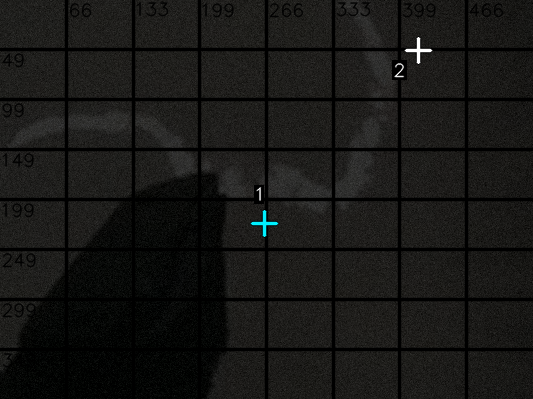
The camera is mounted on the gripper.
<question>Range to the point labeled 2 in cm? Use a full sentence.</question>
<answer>The camera sees the point labeled 2 at a depth of 14.3 cm.</answer>
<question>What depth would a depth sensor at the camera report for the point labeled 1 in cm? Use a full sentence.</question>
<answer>The picture puts the point labeled 1 at a depth of 15.1 cm.</answer>
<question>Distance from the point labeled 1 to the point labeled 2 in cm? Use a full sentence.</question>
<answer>The direct distance between the point labeled 2 and the point labeled 1 works out to 3.9 cm.</answer>
